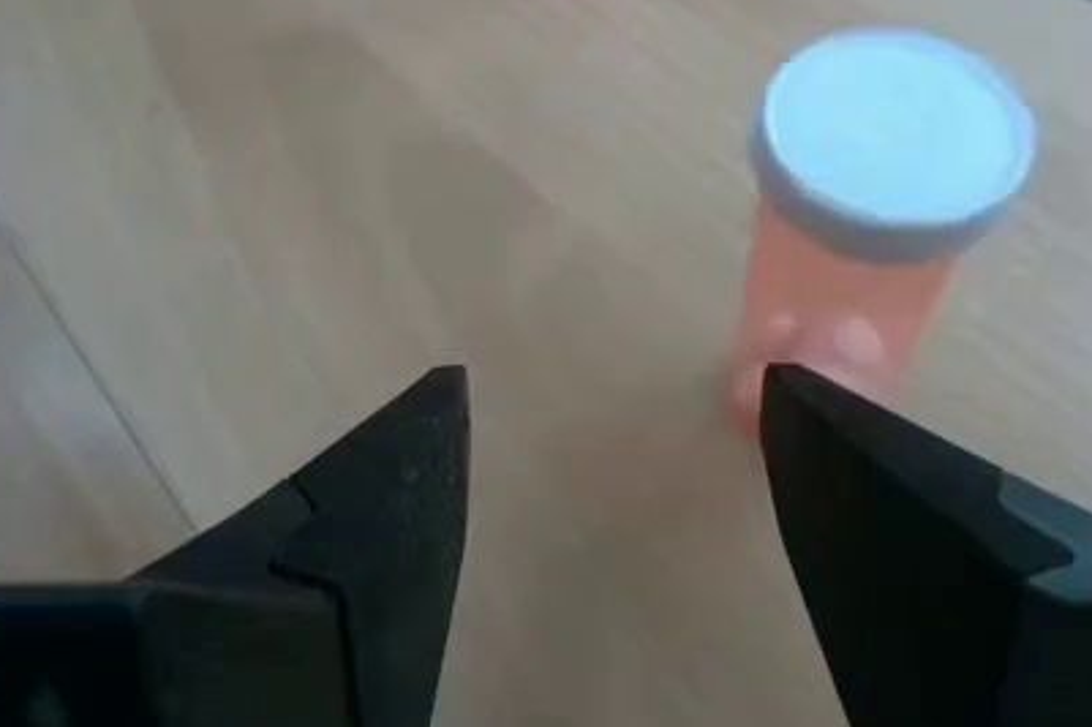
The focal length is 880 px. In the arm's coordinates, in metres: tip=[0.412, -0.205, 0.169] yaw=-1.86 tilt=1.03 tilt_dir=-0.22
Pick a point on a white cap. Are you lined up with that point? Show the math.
White cap: pixel (894, 137)
Going straight down, the gripper lands at: (636, 482)
Offset right in the image: about 0.025 m
Offset up in the image: about 0.006 m
Image right, in the arm's axes = (cos(yaw), sin(yaw)) = (cos(-1.86), sin(-1.86)) = (-0.285, -0.958)
Image up, in the arm's axes = (-sin(yaw), cos(yaw)) = (0.958, -0.285)
Move = offset right * image right + offset up * image up = 0.025 * (-0.285, -0.958) + 0.006 * (0.958, -0.285) = (-0.001, -0.026) m
Target = tip + move = (0.412, -0.205) + (-0.001, -0.026) = (0.411, -0.231) m
Distance to move = sqrt((-0.001)^2 + (-0.026)^2) = 0.026 m
Lined up (within 0.02 m)? 0.026 >= 0.02, so no
